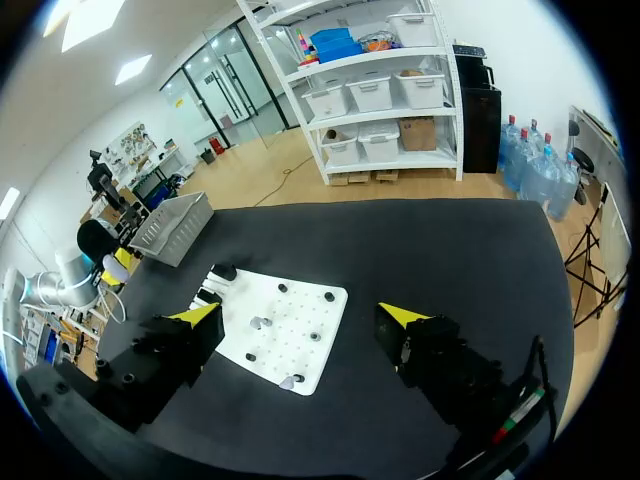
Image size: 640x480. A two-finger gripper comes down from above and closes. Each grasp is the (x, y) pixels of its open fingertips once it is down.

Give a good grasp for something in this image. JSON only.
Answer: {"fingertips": [[285, 373], [299, 391]]}

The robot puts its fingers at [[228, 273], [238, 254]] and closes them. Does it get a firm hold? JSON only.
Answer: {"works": false, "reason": "finger_hits_object"}

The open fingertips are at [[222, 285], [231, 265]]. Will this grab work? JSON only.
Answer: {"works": true}

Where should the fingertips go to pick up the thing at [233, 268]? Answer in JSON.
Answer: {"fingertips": [[220, 290], [232, 261]]}

